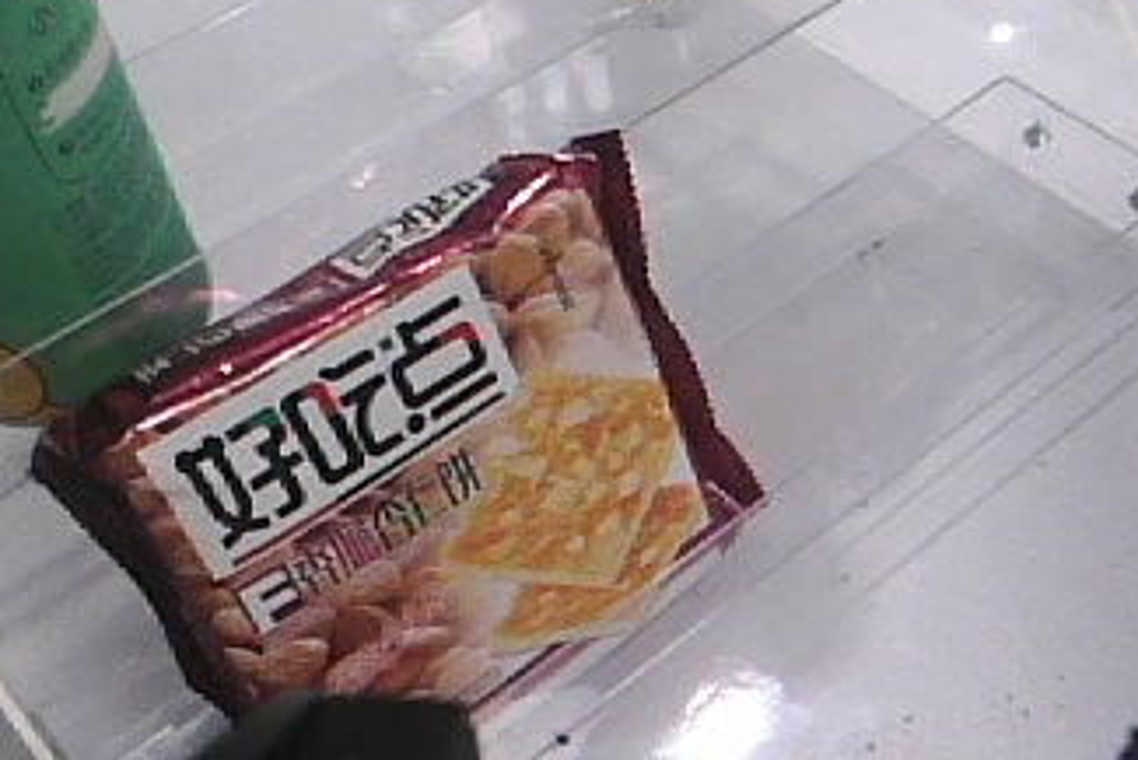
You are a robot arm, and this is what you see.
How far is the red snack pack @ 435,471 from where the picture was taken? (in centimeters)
38.7
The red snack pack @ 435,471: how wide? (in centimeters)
13.7
